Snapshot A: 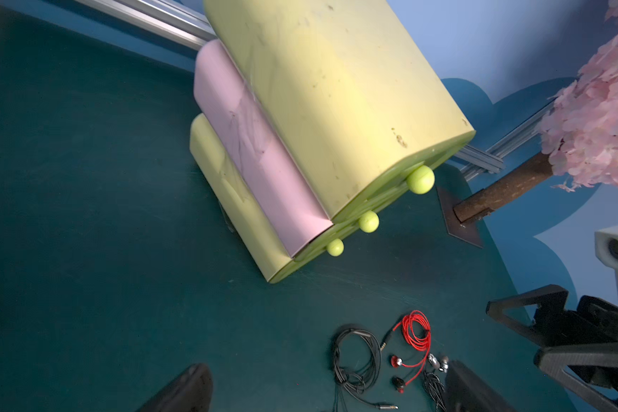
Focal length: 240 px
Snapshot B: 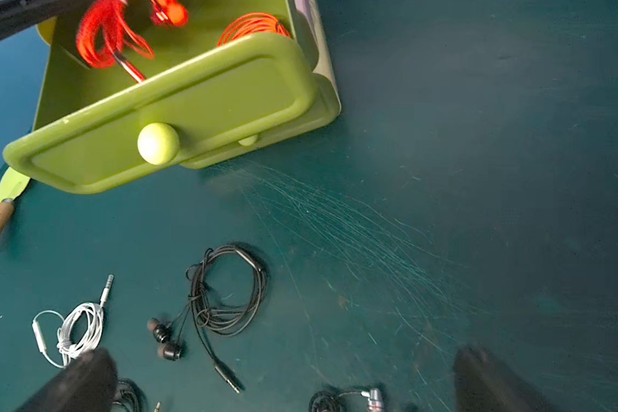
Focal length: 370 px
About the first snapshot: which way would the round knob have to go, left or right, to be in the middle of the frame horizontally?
left
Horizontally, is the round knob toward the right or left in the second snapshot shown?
left
